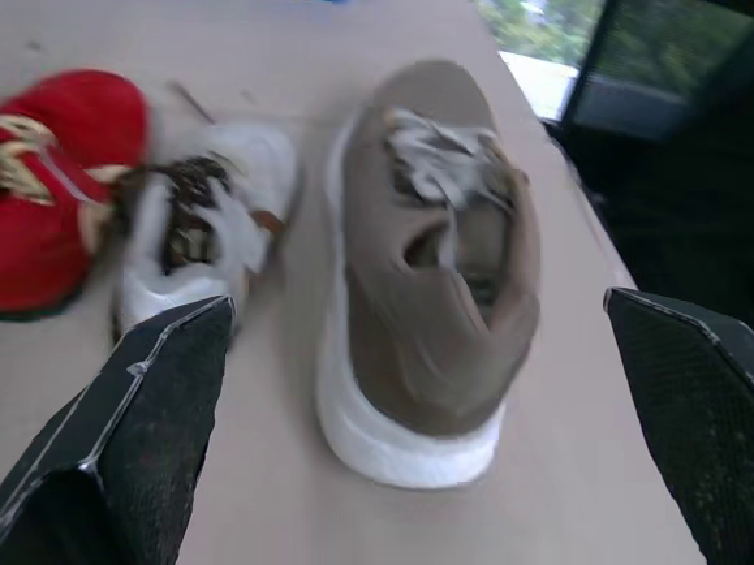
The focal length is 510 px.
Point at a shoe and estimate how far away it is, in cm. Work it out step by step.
Pixel: (397, 197)
Edges: (334, 270), (539, 281)
Size in pixels = sqrt((539 - 334)^2 + (281 - 270)^2) = 205 px
True size ≈ 8.5 cm
Depth = focal length * true size / size in pixels = 510 * 8.5 / 205 = 21.1 cm
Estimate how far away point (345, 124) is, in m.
0.33
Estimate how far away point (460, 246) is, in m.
0.19
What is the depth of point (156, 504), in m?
0.07
